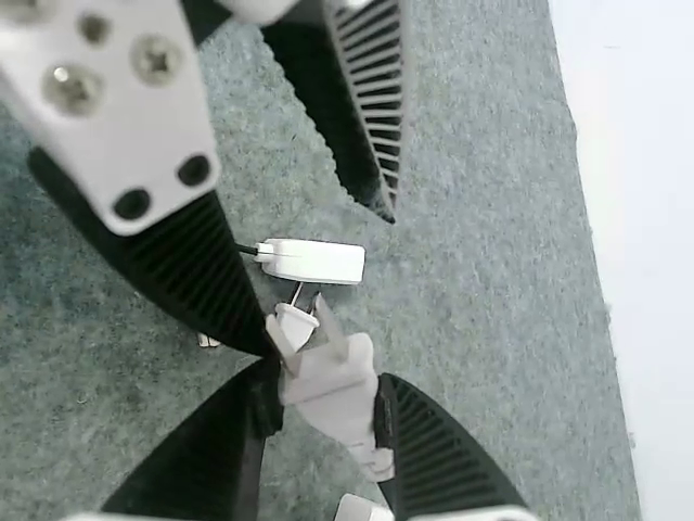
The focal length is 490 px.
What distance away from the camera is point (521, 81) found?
0.35 meters

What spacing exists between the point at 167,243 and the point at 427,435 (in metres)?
0.06

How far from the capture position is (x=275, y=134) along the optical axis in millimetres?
238

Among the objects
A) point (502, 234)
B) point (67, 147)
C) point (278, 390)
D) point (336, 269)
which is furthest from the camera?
point (502, 234)

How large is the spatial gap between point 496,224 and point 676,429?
0.909 feet

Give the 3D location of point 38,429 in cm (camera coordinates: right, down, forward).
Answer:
(-11.7, 6.2, 17.9)

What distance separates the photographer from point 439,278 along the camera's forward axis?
0.974 ft

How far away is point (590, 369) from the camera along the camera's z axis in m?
0.39

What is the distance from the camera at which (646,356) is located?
17.40 inches

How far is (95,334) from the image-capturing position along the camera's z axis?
0.626 ft

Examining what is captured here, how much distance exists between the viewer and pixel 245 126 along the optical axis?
0.23 meters

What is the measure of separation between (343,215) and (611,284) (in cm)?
27.1

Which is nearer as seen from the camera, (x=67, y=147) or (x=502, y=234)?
(x=67, y=147)

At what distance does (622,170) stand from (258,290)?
35.6cm

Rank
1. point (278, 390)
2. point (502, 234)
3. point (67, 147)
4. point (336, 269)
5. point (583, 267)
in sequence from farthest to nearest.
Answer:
point (583, 267) > point (502, 234) > point (336, 269) > point (278, 390) > point (67, 147)

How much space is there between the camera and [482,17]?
0.33 m

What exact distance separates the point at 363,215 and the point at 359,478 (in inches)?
5.44

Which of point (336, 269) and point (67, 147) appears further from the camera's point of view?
point (336, 269)

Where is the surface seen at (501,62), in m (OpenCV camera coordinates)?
(0.100, -0.137, 0.340)

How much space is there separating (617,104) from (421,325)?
29.5 centimetres

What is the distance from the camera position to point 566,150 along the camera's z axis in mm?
381

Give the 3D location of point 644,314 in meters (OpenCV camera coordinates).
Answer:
(0.259, 0.048, 0.442)

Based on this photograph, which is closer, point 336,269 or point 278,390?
point 278,390
